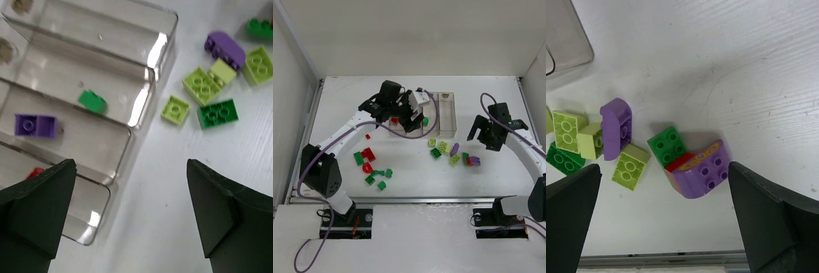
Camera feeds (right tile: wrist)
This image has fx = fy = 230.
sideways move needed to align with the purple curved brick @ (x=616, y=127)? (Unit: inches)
1.9in left
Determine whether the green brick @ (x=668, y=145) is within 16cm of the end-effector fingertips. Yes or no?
yes
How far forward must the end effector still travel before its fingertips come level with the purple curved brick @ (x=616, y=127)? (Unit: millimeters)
71mm
